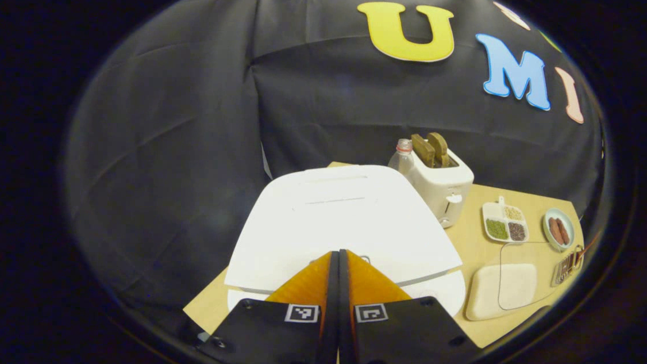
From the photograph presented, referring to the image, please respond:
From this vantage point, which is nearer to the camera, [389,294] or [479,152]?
[389,294]

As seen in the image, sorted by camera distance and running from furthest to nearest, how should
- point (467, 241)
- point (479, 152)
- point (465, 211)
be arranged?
1. point (479, 152)
2. point (465, 211)
3. point (467, 241)

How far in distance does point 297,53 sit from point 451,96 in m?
0.632

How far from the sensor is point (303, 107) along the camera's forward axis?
0.723 m

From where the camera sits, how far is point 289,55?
0.593 m

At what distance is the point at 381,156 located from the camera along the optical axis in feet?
2.344

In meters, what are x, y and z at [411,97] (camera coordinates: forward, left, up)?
(0.533, -0.306, 0.341)

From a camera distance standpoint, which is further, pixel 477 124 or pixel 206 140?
pixel 206 140

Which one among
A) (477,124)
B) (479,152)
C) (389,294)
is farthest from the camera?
(479,152)

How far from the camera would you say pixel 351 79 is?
1.893 feet

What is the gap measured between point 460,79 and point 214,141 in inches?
38.36

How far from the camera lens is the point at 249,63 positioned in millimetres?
649

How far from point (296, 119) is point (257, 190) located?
0.434 metres

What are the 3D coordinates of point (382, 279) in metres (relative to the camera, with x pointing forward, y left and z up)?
(0.100, -0.037, -0.073)

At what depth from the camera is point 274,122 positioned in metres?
0.822

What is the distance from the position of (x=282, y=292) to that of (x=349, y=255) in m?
0.069

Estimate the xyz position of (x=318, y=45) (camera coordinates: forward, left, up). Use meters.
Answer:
(0.531, 0.036, 0.609)

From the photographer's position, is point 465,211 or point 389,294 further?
point 465,211

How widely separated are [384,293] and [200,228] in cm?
79.7

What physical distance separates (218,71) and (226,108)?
20.7 cm

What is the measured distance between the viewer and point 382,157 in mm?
719

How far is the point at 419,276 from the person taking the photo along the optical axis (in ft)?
0.423

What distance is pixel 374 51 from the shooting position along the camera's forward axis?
0.476 meters
